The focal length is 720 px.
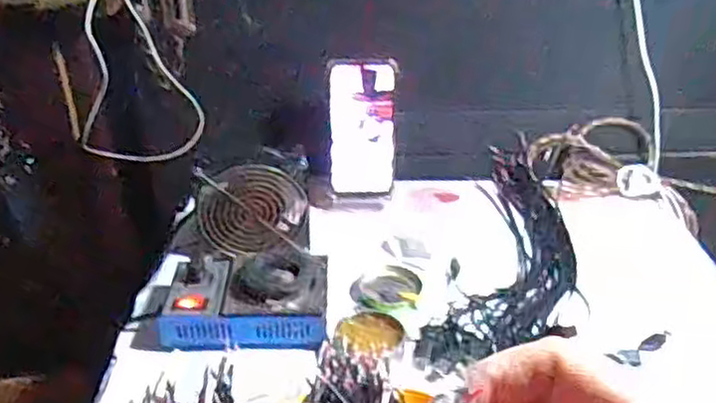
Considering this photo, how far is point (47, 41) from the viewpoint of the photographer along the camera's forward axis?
2.782 ft

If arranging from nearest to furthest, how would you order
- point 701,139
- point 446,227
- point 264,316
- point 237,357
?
1. point 237,357
2. point 264,316
3. point 446,227
4. point 701,139

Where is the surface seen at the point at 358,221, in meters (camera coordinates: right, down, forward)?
(0.001, 0.023, 0.843)

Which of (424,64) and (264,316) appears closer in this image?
(264,316)

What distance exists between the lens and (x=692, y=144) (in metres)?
0.945

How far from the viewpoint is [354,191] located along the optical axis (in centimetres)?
84.7

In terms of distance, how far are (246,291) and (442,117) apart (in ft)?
1.293

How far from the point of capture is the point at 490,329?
0.657 metres

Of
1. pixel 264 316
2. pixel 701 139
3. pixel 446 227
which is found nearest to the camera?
pixel 264 316

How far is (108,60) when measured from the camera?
2.695 feet

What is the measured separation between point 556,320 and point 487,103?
337mm

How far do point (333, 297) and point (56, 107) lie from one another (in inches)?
17.99

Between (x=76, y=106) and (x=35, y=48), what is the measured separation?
84mm

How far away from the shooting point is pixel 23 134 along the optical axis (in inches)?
35.81

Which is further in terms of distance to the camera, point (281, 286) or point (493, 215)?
point (493, 215)

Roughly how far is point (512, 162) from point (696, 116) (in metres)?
0.252

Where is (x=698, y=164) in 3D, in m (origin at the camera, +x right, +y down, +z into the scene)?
(0.450, -0.049, 0.949)

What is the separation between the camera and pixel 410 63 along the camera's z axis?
0.916 meters

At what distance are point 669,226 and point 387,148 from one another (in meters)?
0.343

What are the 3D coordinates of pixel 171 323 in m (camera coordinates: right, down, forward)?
(-0.165, 0.108, 0.635)

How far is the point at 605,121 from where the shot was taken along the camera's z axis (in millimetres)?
886

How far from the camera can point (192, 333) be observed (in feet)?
2.082

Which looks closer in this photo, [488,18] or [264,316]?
[264,316]
